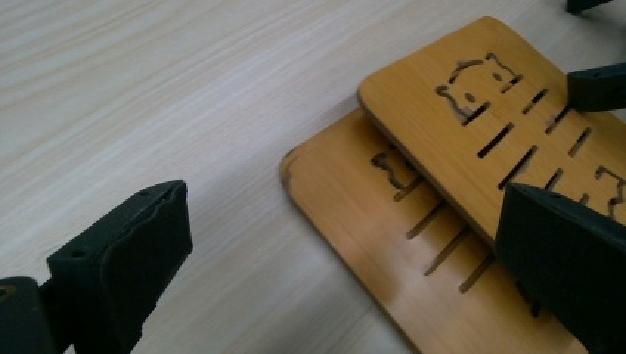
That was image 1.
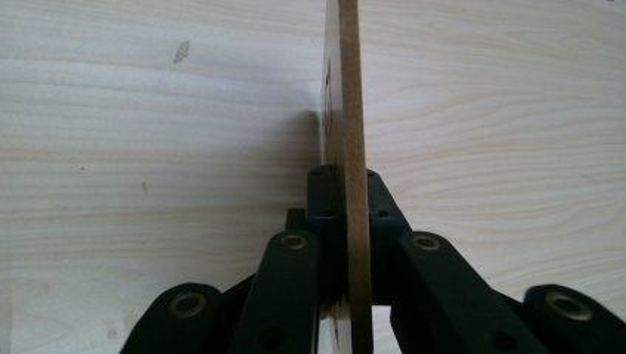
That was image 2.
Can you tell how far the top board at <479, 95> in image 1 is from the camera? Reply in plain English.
It's about 161 millimetres away.

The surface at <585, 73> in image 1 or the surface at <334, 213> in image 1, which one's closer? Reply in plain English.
It's the surface at <334, 213> in image 1.

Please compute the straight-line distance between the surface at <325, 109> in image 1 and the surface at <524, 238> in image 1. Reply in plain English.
Straight line: 111 millimetres.

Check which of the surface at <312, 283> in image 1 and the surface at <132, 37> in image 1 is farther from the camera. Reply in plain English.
The farther one is the surface at <132, 37> in image 1.

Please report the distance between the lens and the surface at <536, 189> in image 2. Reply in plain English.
Its depth is about 270 millimetres.

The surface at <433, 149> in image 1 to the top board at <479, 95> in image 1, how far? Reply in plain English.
It's about 49 millimetres.

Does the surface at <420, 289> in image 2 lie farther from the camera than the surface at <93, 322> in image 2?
no

